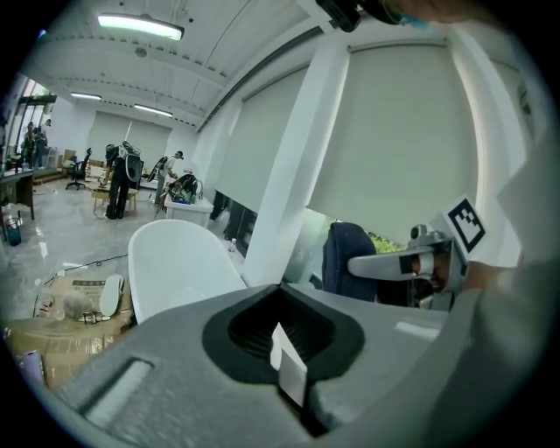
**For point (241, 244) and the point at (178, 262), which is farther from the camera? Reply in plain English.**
Between point (241, 244) and the point at (178, 262), the object deeper in the scene is point (241, 244).

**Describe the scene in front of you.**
You're in a bright, white-walled room with a shiny floor, ceiling lights and tall pale blinds. A smooth white object that looks like a chair back stands ahead, next to a cardboard box with small items on top. People are standing around a work area in the background, and a gripper with a black-and-white marker holds something dark blue on the right.

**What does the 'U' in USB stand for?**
Universal.

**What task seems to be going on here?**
A gripper on the right seems to be handling a dark blue item that looks like fabric.

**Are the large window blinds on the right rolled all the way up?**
No, they're pulled down.

